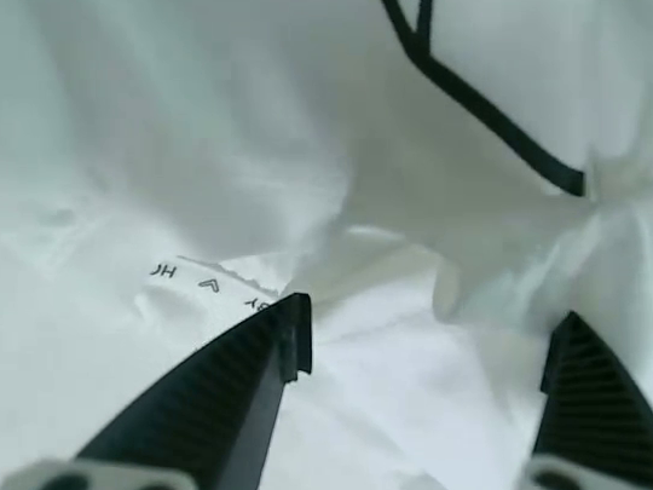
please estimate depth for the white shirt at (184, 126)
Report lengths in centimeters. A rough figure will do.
The depth of the white shirt at (184, 126) is 13 centimeters.
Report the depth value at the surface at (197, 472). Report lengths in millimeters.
The estimated depth of the surface at (197, 472) from the camera is 81 millimeters.
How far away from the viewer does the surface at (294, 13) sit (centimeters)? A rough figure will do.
The camera is separated from the surface at (294, 13) by 11 centimeters.
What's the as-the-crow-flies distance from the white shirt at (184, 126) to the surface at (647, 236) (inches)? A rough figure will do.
The real-world distance between the white shirt at (184, 126) and the surface at (647, 236) is approximately 4 inches.
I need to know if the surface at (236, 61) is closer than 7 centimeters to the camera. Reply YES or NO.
NO
